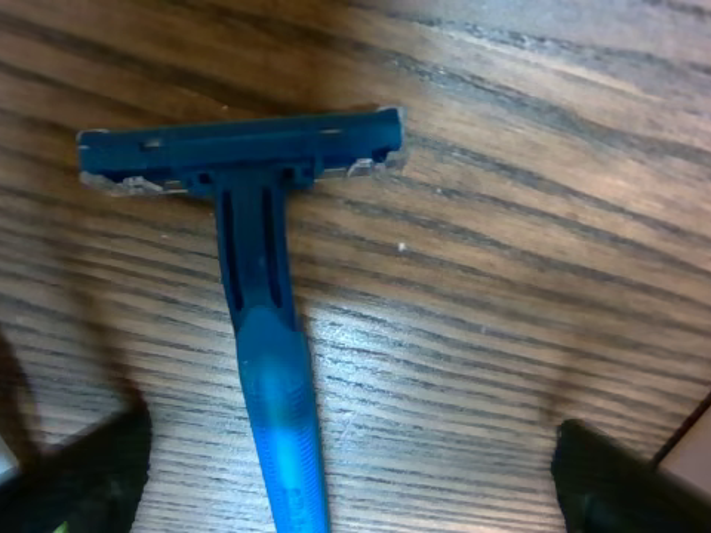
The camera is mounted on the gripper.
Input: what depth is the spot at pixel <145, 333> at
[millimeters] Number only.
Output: 84
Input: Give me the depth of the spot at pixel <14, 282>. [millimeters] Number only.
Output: 77
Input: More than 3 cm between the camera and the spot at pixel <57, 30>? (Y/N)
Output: Y
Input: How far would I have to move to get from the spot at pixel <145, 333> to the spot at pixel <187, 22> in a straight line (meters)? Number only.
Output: 0.051
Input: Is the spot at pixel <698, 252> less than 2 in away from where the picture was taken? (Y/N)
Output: N
